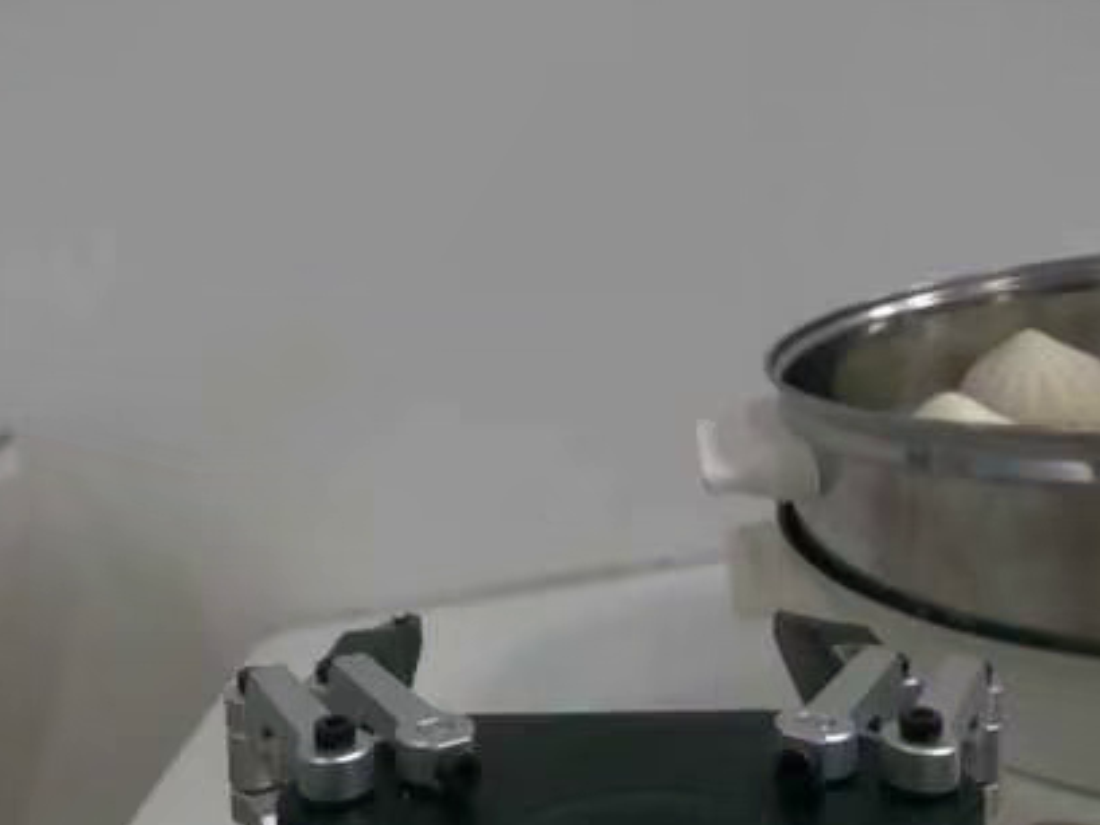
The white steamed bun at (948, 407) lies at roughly 14.5 inches from the camera.
